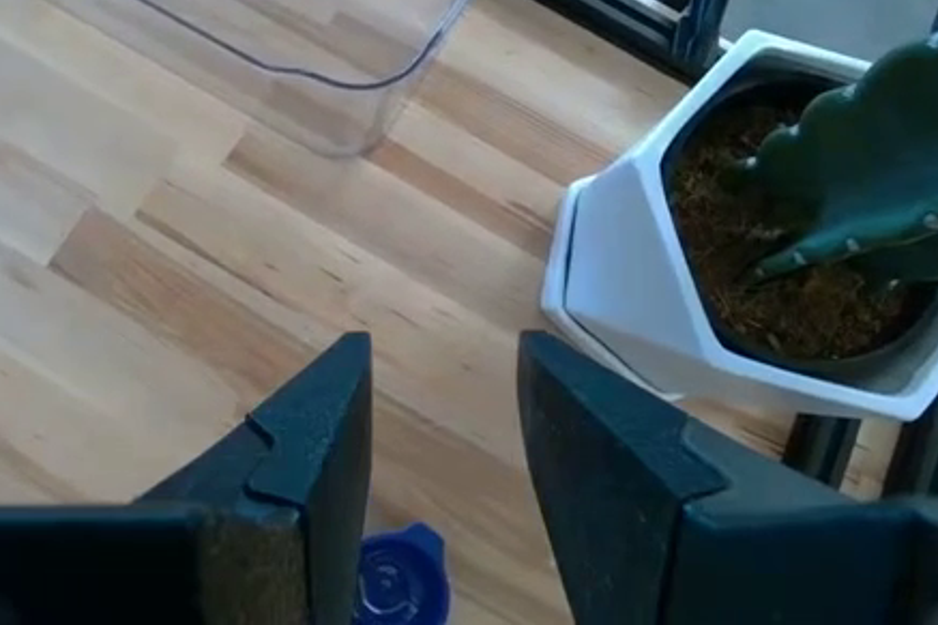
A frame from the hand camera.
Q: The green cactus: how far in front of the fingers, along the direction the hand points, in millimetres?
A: 78 mm.
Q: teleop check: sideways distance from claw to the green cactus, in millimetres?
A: Right by 125 mm.
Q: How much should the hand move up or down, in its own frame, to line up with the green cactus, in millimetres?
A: Up by 9 mm.
